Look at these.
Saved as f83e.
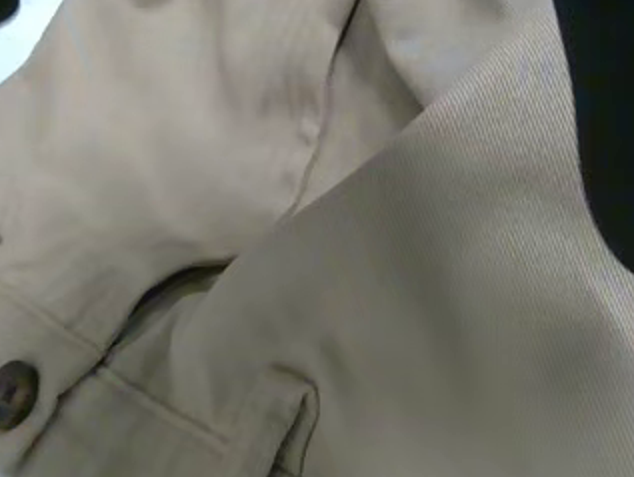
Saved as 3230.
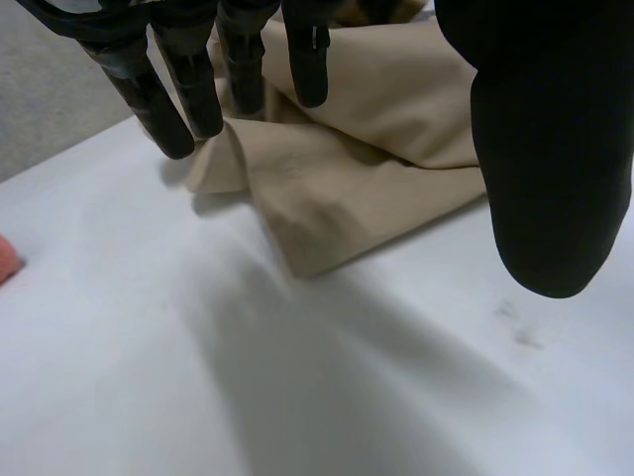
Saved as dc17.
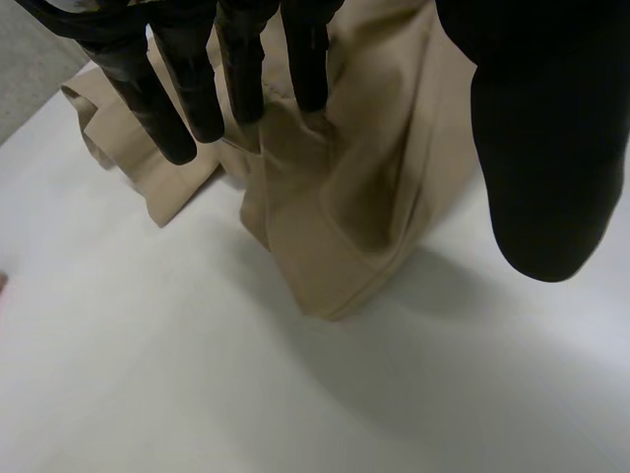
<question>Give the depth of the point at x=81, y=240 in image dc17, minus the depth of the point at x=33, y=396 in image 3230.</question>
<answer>7.9 centimeters</answer>
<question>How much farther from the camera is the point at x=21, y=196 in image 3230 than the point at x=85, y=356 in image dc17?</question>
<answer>26.3 centimeters</answer>
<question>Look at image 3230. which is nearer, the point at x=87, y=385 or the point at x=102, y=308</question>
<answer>the point at x=87, y=385</answer>
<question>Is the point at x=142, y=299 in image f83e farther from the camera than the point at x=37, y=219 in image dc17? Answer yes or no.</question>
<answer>no</answer>
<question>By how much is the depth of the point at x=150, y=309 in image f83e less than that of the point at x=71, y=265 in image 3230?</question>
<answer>5.6 centimeters</answer>
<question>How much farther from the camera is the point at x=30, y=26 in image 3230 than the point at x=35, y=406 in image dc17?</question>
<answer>31.7 centimeters</answer>
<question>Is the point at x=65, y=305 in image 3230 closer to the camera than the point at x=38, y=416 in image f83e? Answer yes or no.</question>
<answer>no</answer>
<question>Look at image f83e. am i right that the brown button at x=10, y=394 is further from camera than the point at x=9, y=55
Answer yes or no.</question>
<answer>no</answer>
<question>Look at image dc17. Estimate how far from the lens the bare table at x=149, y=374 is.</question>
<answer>around 20.4 centimeters</answer>
